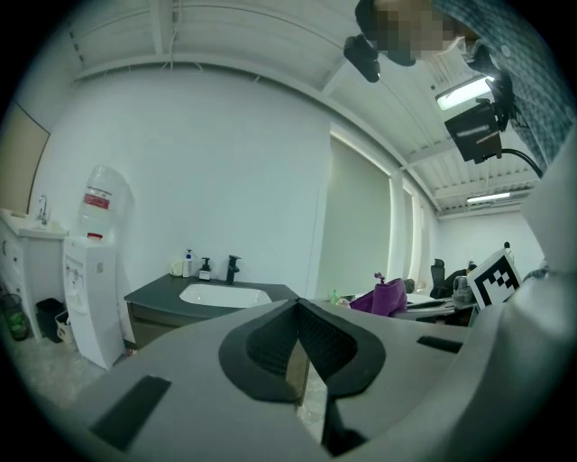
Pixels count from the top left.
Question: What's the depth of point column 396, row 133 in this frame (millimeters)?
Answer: 1503 mm

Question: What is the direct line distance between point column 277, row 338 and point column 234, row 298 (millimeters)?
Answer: 793 mm

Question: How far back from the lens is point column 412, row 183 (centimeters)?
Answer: 230 cm

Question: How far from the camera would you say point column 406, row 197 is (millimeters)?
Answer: 2372 mm

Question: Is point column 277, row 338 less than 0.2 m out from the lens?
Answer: yes

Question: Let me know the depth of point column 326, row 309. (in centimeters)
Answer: 9 cm

